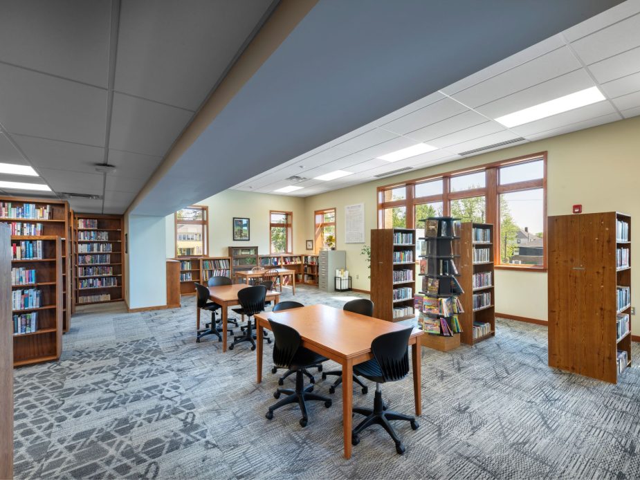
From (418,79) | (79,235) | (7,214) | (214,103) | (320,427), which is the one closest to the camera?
(418,79)

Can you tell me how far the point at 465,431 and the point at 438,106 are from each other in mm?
3599

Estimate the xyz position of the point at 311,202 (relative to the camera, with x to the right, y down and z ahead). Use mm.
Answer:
(-310, -1389, 11086)

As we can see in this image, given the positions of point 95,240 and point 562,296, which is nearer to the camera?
point 562,296

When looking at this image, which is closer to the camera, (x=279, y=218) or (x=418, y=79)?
(x=418, y=79)

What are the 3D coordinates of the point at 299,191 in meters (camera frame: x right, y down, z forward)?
(-0.68, -1.63, 10.19)

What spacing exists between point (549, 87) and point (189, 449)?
16.7ft

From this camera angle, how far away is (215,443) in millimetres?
2394

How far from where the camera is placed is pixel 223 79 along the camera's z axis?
178cm

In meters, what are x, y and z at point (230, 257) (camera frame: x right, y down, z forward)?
(-2.77, 0.55, 9.44)

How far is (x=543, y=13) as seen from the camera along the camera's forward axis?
104 cm

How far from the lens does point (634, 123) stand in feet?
13.8

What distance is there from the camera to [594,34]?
8.22 feet

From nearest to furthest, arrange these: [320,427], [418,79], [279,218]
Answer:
[418,79]
[320,427]
[279,218]

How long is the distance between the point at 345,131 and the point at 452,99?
226 cm

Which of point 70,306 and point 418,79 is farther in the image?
point 70,306

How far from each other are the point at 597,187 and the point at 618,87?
5.83 feet

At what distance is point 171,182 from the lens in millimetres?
3668

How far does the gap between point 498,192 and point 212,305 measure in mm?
5738

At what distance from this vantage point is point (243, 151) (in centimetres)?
261

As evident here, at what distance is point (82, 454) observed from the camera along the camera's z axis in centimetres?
234

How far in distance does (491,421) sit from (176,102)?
3534 mm

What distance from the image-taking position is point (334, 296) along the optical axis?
8.38m
